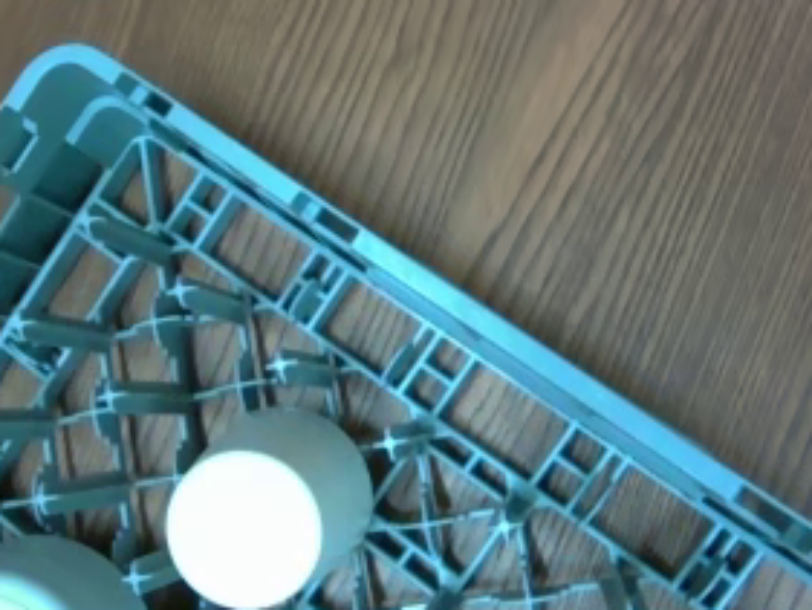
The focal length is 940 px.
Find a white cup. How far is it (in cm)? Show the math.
Location: (275, 495)
Edges: (209, 450), (327, 569)
Size in the image = sqrt((327 - 209)**2 + (569 - 450)**2) = 168 px
True size ~ 5.9 cm
Depth = focal length * true size / size in the image = 940 * 5.9 / 168 = 33.0 cm
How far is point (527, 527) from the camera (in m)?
0.42
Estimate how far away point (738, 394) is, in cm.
41.0
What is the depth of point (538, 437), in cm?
42.5
